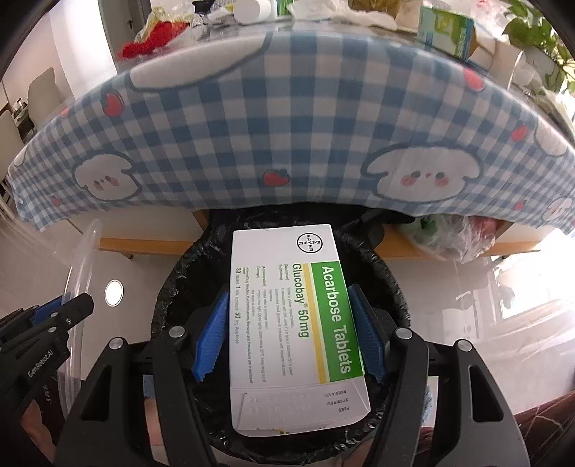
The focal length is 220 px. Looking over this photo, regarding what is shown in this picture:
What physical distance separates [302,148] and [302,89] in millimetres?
49

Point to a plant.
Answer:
(535, 32)

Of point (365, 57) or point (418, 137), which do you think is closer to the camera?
point (365, 57)

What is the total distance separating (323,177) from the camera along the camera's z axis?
185 mm

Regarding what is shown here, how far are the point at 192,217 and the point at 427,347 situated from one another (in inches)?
12.46

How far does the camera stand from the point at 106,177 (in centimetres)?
17.3

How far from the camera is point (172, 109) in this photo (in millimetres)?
121

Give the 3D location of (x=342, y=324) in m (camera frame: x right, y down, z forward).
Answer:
(0.023, 0.043, 0.098)

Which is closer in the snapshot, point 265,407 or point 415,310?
point 265,407

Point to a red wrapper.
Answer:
(147, 43)

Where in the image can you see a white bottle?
(251,9)

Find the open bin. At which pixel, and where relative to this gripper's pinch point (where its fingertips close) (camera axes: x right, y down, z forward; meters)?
(391,283), offset (0.106, 0.017, 0.091)

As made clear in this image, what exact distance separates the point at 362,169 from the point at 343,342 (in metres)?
0.136

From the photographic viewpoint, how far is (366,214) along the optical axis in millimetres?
320

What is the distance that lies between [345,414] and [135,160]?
0.780 feet

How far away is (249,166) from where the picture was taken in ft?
0.570

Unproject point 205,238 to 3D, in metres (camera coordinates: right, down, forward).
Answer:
(-0.105, 0.005, 0.250)

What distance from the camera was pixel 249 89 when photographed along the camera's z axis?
11.6 cm

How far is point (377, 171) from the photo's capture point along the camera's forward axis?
0.174m

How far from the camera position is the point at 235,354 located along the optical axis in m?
0.088

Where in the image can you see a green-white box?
[446, 32]

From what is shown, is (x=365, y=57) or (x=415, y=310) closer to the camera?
(x=365, y=57)
